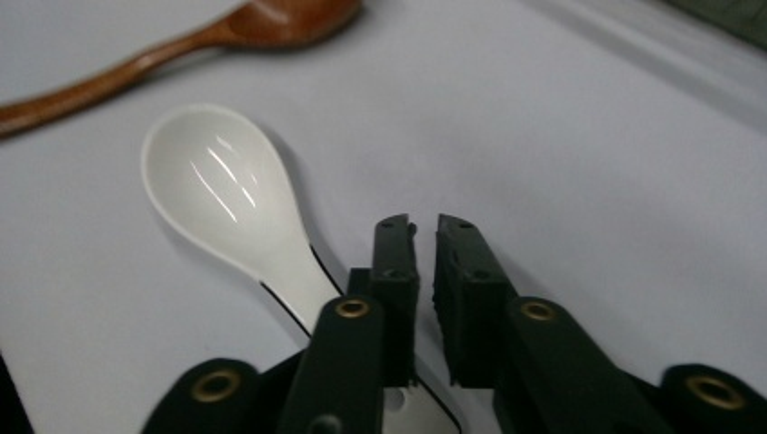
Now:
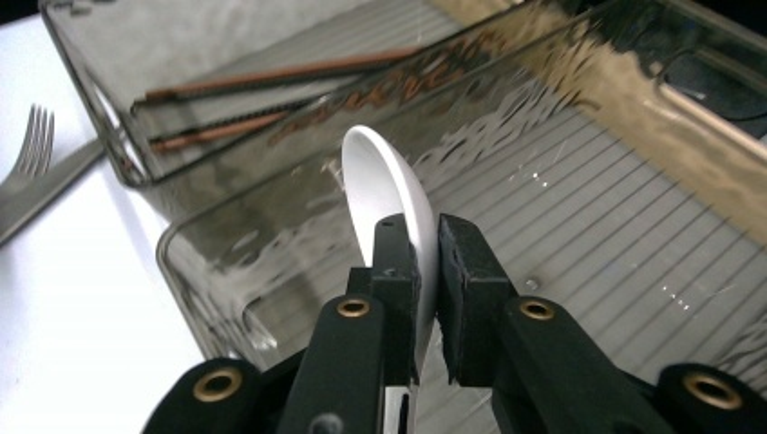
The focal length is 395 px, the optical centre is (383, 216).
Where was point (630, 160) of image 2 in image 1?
out of view
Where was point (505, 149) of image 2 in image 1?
out of view
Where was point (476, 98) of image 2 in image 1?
out of view
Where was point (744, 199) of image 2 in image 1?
out of view
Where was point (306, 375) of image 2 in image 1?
on the gripper
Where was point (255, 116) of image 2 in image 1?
out of view
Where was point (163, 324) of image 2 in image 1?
out of view
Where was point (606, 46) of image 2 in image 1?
out of view
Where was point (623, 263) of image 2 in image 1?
out of view
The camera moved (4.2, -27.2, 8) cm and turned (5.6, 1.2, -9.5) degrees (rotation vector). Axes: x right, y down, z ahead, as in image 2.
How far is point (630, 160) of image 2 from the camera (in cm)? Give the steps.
Same point in image 1: out of view, so can't triangulate
Estimated depth: about 23.5 cm
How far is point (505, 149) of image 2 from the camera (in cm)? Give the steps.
Same point in image 1: out of view, so can't triangulate
Estimated depth: about 24.2 cm
